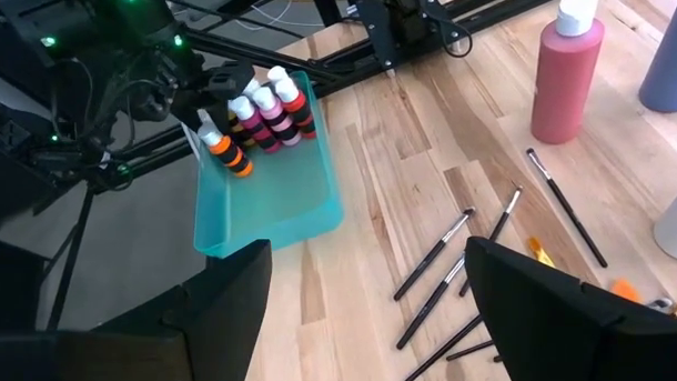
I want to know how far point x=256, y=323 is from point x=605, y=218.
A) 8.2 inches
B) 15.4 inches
B) 15.4 inches
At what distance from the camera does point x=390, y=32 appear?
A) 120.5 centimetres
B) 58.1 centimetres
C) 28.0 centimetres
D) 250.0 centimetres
B) 58.1 centimetres
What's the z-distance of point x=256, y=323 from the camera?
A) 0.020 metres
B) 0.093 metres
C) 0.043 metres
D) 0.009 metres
B) 0.093 metres
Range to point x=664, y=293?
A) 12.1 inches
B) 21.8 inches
A) 12.1 inches
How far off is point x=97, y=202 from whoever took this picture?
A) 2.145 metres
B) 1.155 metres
A) 2.145 metres
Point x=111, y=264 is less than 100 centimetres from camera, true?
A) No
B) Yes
A) No
